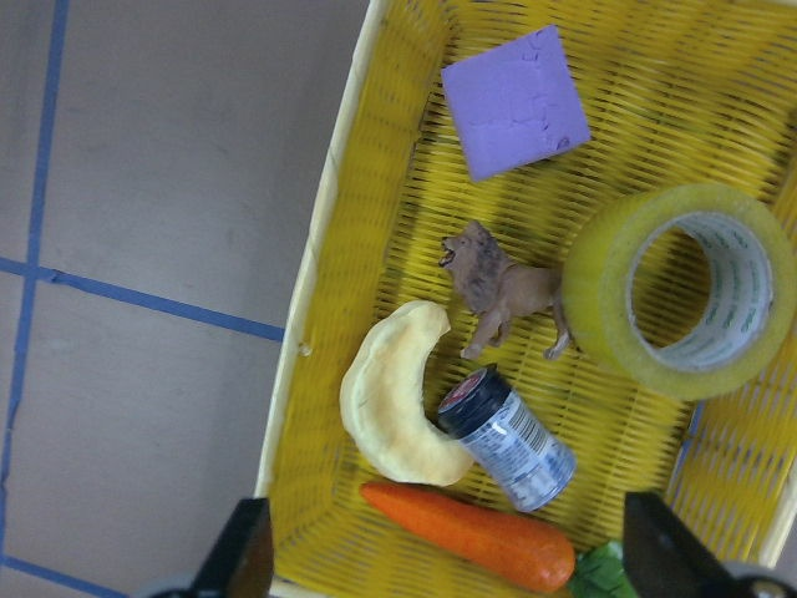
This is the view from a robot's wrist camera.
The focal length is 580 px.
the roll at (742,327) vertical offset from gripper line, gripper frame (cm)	up by 2.8
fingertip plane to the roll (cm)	15.6
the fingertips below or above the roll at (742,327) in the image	below
